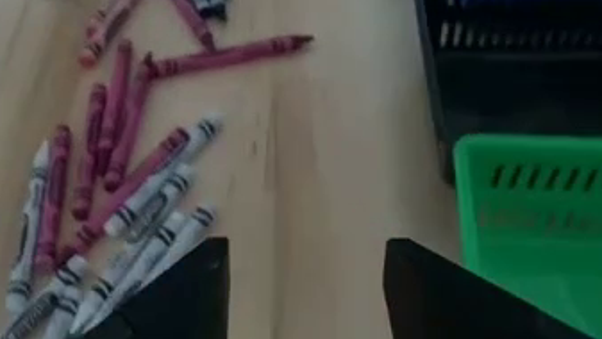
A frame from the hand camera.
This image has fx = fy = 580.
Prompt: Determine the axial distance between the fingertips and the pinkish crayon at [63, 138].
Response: 7 in

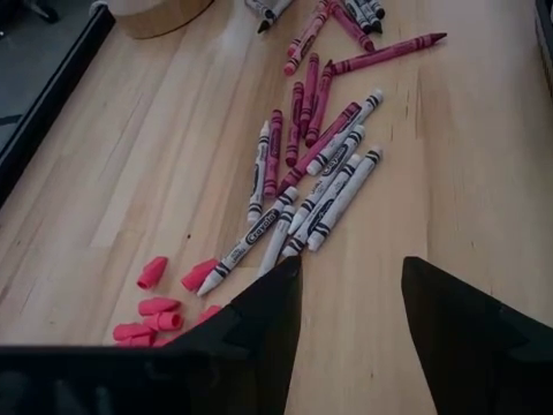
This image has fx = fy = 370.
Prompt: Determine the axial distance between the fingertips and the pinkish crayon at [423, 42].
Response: 9 in

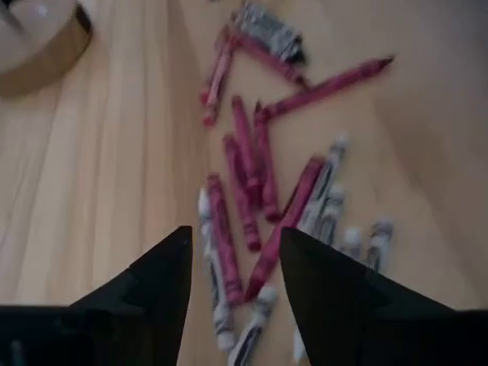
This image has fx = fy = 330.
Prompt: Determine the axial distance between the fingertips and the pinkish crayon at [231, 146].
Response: 5 in

